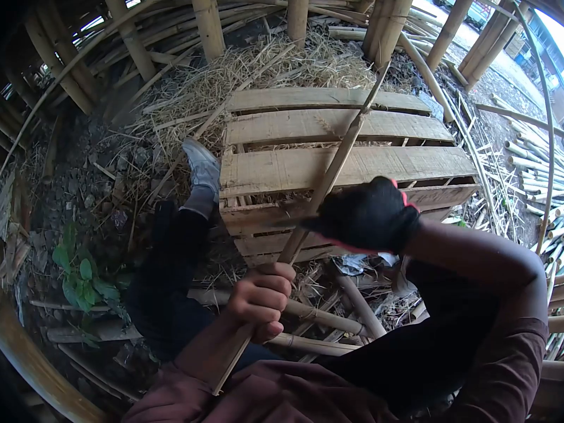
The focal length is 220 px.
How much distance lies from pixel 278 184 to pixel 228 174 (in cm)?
8.6

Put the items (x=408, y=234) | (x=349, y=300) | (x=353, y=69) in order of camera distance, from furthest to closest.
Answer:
(x=353, y=69)
(x=349, y=300)
(x=408, y=234)

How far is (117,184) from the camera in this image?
2.473 feet

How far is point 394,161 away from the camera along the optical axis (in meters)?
0.374

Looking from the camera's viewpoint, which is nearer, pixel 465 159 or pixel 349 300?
pixel 465 159

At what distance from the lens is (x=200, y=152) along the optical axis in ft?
2.286

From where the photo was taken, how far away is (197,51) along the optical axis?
110.5 centimetres

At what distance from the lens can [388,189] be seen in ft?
0.802

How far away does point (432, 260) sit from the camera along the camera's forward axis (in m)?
0.225

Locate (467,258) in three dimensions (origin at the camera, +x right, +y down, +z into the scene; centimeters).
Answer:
(24.6, 6.4, 20.4)

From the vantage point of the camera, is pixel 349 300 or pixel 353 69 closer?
pixel 349 300

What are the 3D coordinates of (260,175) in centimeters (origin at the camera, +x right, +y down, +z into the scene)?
(-3.6, -5.9, 35.3)

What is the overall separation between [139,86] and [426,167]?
141.8 cm

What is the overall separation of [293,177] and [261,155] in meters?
0.075

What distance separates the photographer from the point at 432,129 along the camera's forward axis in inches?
17.10

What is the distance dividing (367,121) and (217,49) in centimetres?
88.2

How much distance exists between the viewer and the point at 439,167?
370mm

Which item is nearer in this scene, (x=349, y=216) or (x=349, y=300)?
(x=349, y=216)

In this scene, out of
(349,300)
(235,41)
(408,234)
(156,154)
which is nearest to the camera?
(408,234)

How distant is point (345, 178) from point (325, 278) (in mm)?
370

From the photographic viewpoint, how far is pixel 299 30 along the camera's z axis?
2.707 ft

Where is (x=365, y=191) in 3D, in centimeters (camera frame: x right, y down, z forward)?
(10.0, -2.4, 24.5)

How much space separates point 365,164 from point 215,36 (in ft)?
3.168
